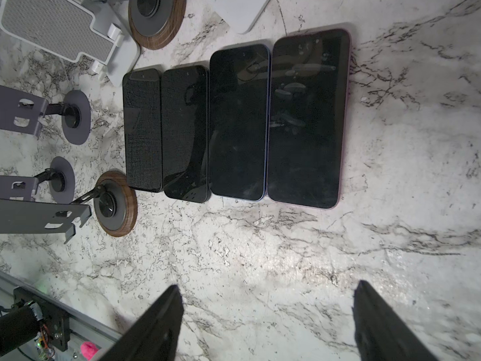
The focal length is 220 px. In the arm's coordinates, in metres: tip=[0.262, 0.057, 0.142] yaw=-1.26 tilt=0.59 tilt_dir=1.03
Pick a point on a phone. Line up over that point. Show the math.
Phone: at (310, 59)
Going straight down, the gripper lands at: (313, 221)
Gap right in the image: about 0.000 m
Gap up in the image: about 0.140 m
Image right, in the arm's axes = (cos(yaw), sin(yaw)) = (cos(-1.26), sin(-1.26)) = (0.306, -0.952)
Image up, in the arm's axes = (-sin(yaw), cos(yaw)) = (0.952, 0.306)
Move = gap right * image right + gap up * image up = 0.000 * (0.306, -0.952) + 0.140 * (0.952, 0.306) = (0.133, 0.043) m
Target = tip + move = (0.262, 0.057) + (0.133, 0.043) = (0.395, 0.100) m
Distance to move = sqrt(0.133^2 + 0.043^2) = 0.140 m
Lined up before the move (within 0.02 m)? 0.140 >= 0.02, so no
